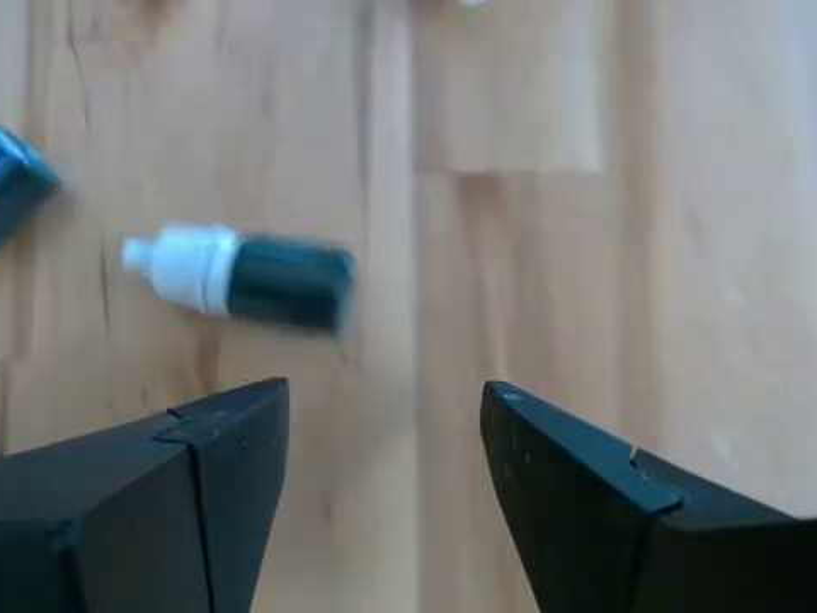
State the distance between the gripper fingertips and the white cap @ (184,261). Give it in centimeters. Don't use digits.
five centimetres

